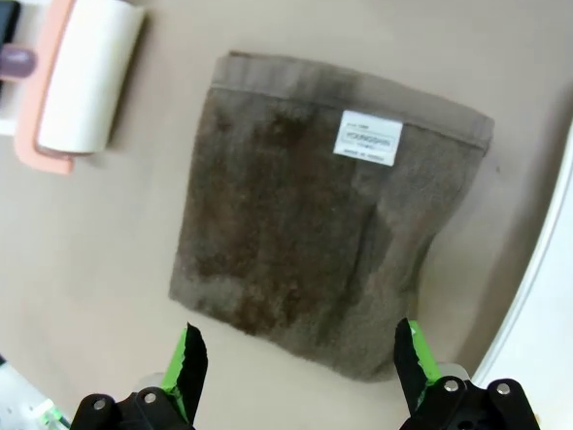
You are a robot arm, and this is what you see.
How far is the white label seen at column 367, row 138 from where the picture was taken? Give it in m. 0.176
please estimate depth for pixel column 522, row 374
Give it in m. 0.173
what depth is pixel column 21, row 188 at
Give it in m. 0.287
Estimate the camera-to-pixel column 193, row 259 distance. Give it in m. 0.219
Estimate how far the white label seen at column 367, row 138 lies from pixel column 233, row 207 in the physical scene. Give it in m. 0.086
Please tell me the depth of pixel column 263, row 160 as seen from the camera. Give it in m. 0.198
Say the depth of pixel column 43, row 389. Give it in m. 0.330
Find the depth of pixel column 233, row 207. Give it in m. 0.207
